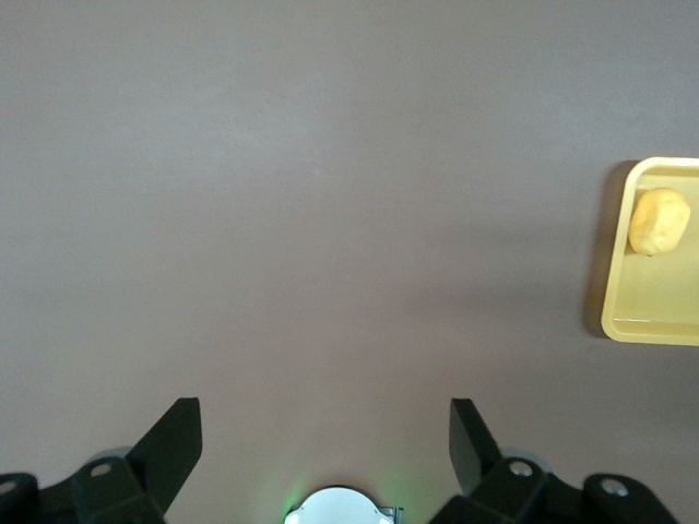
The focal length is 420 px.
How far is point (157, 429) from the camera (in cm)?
12.5
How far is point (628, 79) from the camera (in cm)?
55.8
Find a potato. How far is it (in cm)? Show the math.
Position in the image: (659, 222)
Edge pixels: (647, 255), (670, 189)
Size in pixels = √((670 − 647)² + (255 − 189)²) = 70 px
True size ≈ 9.2 cm
Distance = focal length × true size ÷ size in pixels = 420 × 9.2 ÷ 70 = 55.2 cm
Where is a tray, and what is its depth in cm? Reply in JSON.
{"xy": [656, 306], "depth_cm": 61.9}
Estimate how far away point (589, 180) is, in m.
0.587
